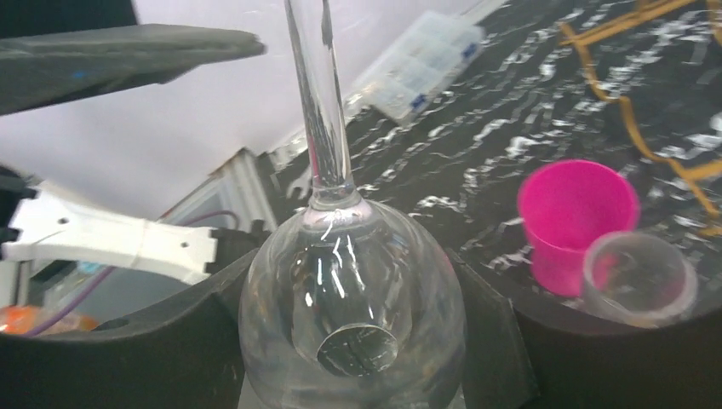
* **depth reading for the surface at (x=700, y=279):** 14.7 inches.
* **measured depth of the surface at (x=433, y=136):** 23.2 inches.
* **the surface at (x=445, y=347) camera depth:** 3.5 inches.
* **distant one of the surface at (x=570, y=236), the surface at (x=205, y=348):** The surface at (x=570, y=236).
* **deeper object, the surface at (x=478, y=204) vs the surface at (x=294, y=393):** The surface at (x=478, y=204).
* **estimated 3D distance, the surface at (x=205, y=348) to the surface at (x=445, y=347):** 2.1 inches.
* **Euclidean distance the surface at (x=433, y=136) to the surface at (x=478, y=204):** 5.7 inches.
